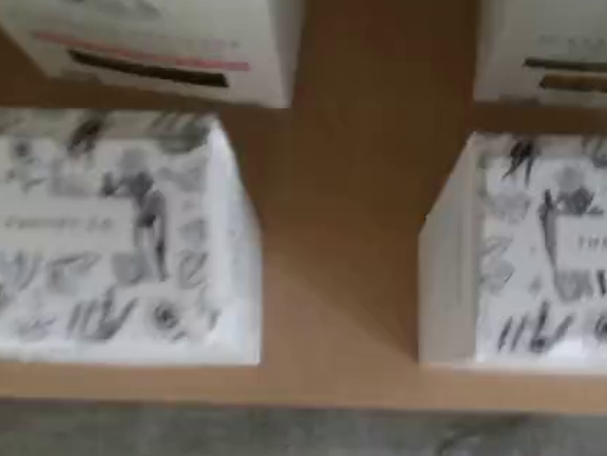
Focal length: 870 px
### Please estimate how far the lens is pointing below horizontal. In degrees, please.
81

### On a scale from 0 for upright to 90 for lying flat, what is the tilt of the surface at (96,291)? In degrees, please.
82

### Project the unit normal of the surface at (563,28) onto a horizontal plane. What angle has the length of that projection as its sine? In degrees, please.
89

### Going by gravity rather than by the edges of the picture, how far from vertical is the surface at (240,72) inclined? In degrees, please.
0

